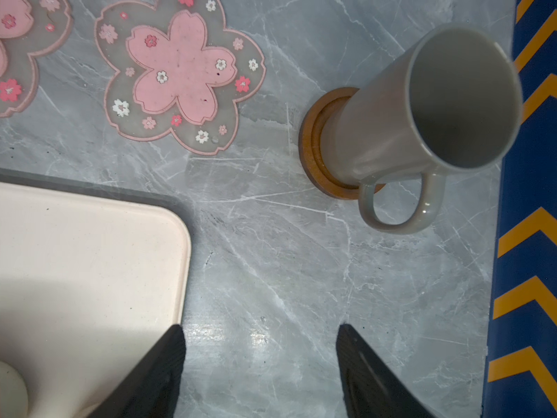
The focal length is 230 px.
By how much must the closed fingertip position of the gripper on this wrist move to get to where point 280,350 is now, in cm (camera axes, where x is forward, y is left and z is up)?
(14.7, -0.9, -8.6)

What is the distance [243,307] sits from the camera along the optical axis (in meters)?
0.232

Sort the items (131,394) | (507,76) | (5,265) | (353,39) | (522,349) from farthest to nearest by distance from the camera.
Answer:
(522,349) → (353,39) → (5,265) → (507,76) → (131,394)

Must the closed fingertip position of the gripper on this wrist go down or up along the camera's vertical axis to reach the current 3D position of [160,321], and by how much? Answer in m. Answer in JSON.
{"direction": "down", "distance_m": 0.049}

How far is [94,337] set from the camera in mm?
197

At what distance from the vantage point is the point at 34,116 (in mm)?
184

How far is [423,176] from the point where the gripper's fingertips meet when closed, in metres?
0.133

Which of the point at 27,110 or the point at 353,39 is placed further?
the point at 353,39

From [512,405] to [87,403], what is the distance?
0.497 m

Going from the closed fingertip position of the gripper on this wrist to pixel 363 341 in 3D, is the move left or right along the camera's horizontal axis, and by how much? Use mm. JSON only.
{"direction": "right", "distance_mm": 38}

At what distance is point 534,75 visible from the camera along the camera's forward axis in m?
0.351

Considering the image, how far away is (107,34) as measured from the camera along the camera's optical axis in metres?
0.196

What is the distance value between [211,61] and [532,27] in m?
0.463

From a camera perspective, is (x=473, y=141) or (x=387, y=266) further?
(x=387, y=266)

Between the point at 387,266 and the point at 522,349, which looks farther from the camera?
the point at 522,349

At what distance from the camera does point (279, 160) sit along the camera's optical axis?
240 millimetres

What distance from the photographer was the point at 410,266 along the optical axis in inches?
11.04

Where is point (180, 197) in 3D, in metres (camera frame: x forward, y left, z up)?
(0.216, 0.094, 0.010)

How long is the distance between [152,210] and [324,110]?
18.9 cm

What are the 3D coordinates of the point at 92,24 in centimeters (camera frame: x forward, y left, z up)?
(19.4, 16.7, 15.5)

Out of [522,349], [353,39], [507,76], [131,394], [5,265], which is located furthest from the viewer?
[522,349]

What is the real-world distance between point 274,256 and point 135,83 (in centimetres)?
20.1

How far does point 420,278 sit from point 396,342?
0.235ft

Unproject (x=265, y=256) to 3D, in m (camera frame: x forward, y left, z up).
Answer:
(0.237, 0.015, -0.045)

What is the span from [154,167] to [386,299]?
0.274m

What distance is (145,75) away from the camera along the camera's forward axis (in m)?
0.205

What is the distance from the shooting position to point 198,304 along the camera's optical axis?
22.2 centimetres
